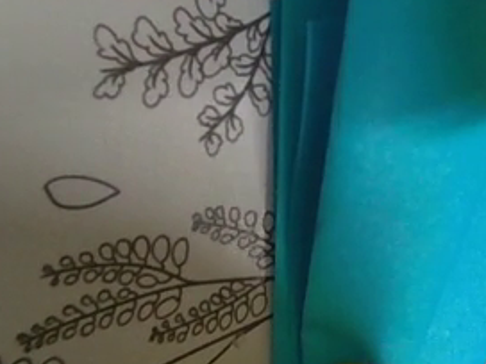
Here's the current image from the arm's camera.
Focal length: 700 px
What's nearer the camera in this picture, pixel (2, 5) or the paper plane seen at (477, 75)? pixel (2, 5)
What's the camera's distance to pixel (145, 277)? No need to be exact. 77 mm
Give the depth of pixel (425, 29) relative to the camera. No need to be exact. 81 mm
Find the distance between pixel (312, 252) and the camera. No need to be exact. 86 mm
